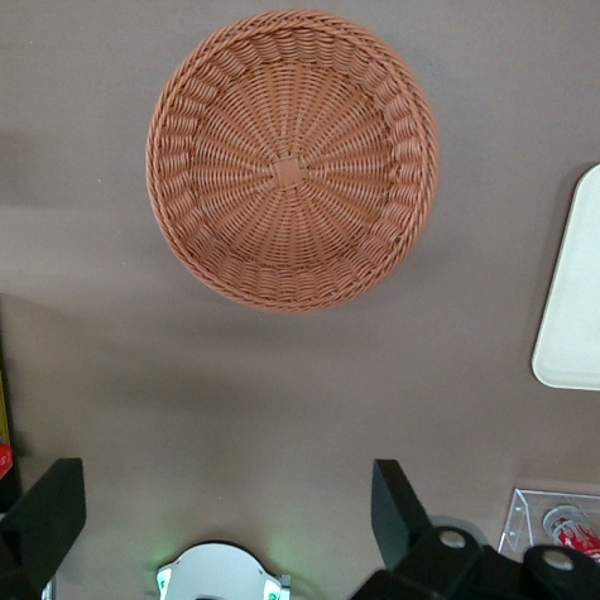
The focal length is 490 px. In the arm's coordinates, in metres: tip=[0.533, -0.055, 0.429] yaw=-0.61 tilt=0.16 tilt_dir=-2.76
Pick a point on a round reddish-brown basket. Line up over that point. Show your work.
Round reddish-brown basket: pixel (292, 139)
Spot straight below the gripper: (288, 247)
Offset right in the picture ≈ 0.004 m
Offset up in the picture ≈ 0.116 m
Picture right, in the arm's axes = (cos(yaw), sin(yaw)) = (cos(-0.61), sin(-0.61)) = (0.820, -0.573)
Picture up, in the arm's axes = (-sin(yaw), cos(yaw)) = (0.573, 0.820)
Move = offset right × picture right + offset up × picture up = 0.004 × (0.820, -0.573) + 0.116 × (0.573, 0.820) = (0.070, 0.093) m
Goal = tip + move = (0.533, -0.055) + (0.070, 0.093) = (0.603, 0.038) m
Distance to move = √(0.070² + 0.093²) = 0.116 m
Lined up before the move (within 0.02 m)? 0.116 ≥ 0.02, so no
